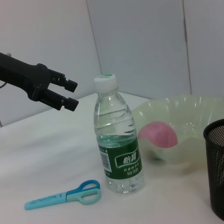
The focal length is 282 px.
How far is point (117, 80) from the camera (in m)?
0.904
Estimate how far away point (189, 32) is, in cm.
58.6
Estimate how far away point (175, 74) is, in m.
0.663
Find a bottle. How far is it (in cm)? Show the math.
Location: (117, 140)
Endpoints: (103, 75), (129, 193)
Size in the image = sqrt((129 - 103)**2 + (193 - 75)**2) = 121 px
Physical size ~ 17.7 cm
Depth = focal length * physical size / size in the image = 282 * 17.7 / 121 = 41.3 cm
